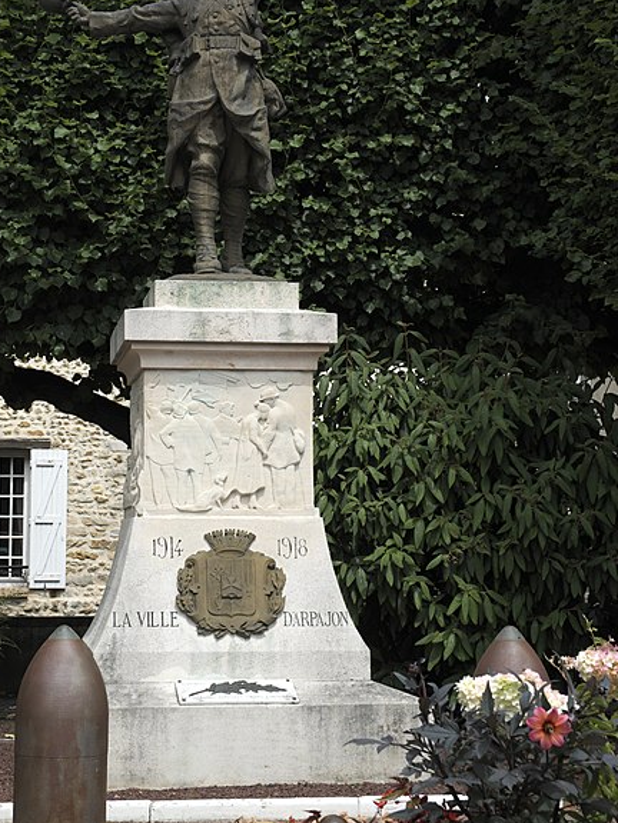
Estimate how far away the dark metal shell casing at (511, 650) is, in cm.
484.4
